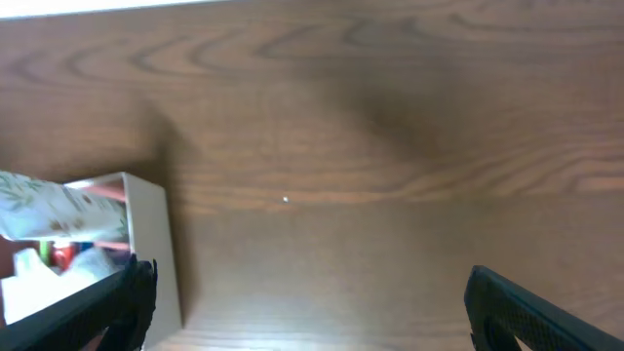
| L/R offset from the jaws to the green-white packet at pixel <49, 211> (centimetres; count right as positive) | -22.9 |
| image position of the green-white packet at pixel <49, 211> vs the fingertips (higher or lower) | higher |
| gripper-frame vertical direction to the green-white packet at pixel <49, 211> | down |
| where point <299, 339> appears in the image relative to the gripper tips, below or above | below |
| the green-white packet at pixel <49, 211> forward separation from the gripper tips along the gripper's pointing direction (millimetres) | 163 |
